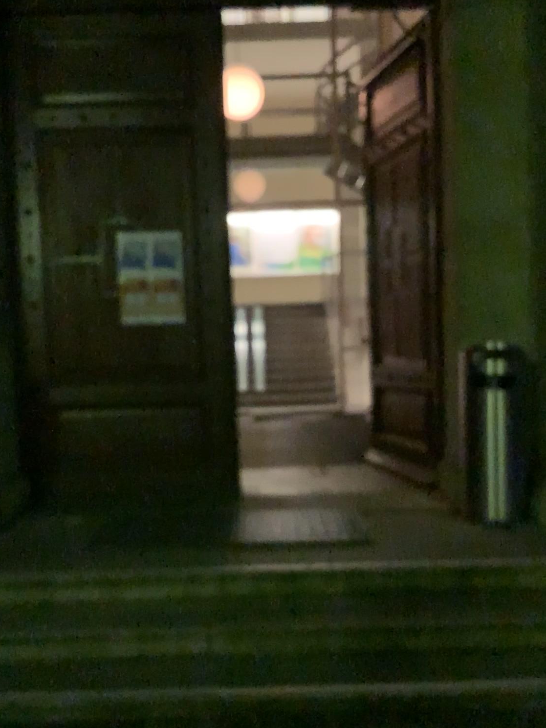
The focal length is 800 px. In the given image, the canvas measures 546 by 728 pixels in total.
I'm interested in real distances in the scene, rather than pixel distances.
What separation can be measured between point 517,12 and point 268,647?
3.96 metres

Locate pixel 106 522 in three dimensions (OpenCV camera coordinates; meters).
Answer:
(-0.98, 0.94, 4.70)

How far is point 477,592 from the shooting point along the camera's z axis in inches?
148

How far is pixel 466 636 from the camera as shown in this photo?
3523mm

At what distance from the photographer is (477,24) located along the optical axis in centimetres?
499

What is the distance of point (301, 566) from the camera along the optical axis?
13.0ft

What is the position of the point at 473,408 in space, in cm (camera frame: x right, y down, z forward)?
(118, 26, 468)

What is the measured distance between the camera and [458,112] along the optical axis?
5.01m

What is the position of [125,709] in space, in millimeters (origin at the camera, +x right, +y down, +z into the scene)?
(-598, 1397, 3192)

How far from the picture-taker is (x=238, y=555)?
4.09m

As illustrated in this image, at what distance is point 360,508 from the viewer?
4878mm

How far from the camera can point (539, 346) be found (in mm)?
4860

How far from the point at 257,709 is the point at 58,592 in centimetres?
117

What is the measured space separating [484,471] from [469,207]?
1659 millimetres

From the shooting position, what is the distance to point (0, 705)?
321cm
